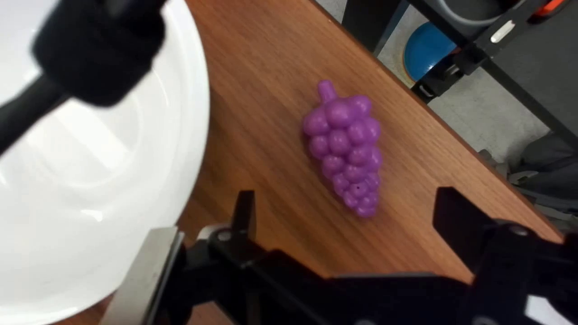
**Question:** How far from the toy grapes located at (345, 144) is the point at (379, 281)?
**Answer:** Close to 10.2 cm.

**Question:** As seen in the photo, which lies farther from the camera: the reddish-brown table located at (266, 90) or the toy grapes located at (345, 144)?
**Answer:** The reddish-brown table is more distant.

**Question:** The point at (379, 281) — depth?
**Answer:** Close to 9.5 cm.

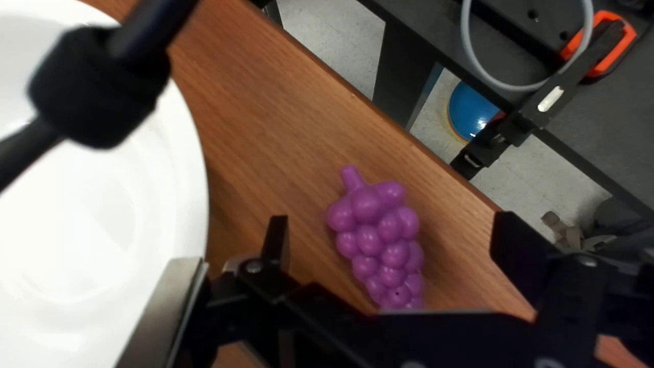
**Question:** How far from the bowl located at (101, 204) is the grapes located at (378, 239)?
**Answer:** Close to 16.5 cm.

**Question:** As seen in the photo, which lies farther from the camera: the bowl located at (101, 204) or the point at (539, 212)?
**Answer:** The point at (539, 212) is more distant.

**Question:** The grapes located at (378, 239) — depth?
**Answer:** Close to 17.8 cm.

